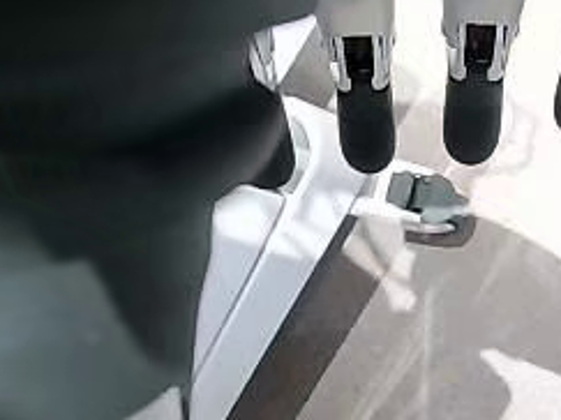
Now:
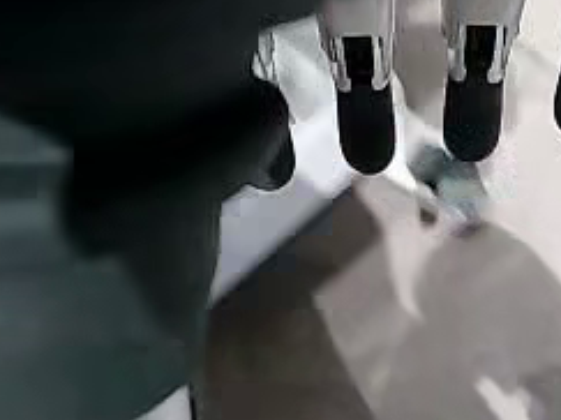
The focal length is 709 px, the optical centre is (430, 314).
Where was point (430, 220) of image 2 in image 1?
[423, 240]
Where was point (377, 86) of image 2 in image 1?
on the gripper
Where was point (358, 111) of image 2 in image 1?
on the gripper
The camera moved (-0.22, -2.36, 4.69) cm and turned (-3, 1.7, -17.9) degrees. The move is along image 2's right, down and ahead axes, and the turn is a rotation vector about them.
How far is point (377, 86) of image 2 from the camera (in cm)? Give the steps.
In image 1: it moves with the camera, so can't triangulate
Estimated depth ~ 14.7 cm
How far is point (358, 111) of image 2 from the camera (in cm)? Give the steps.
In image 1: it moves with the camera, so can't triangulate
Estimated depth ~ 15.1 cm
